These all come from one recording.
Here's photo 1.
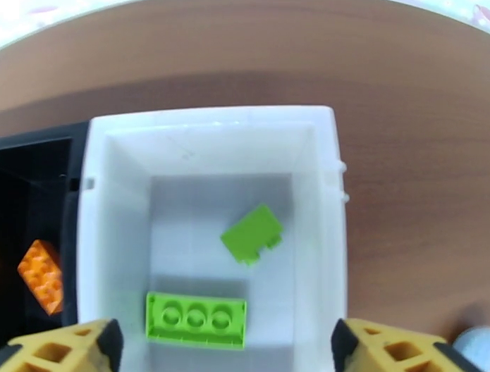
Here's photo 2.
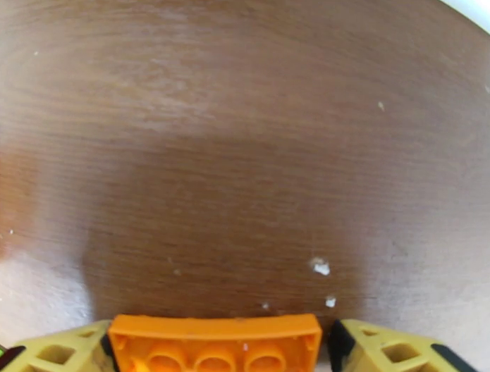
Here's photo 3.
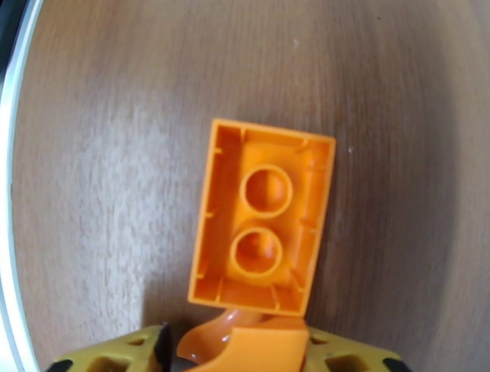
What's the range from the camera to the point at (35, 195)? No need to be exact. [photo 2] Roughly 3 inches
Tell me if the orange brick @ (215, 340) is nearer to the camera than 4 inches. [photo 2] Yes
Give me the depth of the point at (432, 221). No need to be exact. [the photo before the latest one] Roughly 3 inches
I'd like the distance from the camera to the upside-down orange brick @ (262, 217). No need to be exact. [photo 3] Roughly 3 inches
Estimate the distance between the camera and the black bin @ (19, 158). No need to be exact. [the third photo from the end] Roughly 6 inches
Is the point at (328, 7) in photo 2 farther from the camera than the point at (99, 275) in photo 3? No
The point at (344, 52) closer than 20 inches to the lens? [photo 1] Yes
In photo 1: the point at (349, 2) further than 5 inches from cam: Yes
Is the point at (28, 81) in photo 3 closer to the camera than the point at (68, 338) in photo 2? No
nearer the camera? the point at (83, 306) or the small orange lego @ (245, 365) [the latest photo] The small orange lego @ (245, 365)
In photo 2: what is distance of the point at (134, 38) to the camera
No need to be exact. Roughly 3 inches
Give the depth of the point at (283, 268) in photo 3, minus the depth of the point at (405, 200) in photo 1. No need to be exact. -5 inches
